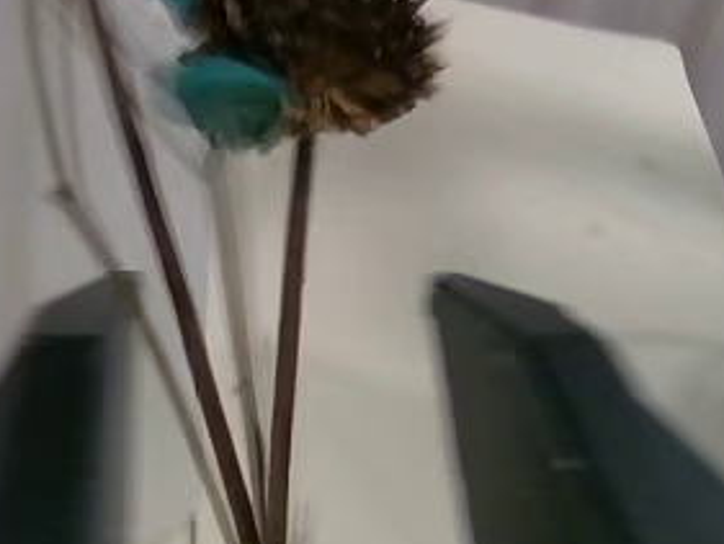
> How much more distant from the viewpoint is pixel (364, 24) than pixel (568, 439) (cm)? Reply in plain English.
I'd say 5.0 cm.
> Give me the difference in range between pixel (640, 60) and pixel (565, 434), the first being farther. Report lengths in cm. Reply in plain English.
Just about 62.8 cm.
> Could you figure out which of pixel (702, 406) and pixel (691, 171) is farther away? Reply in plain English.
Pixel (691, 171) lies farther out.
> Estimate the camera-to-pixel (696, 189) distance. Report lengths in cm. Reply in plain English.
Approximately 52.7 cm.
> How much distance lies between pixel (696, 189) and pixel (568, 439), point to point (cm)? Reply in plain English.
Just about 47.4 cm.
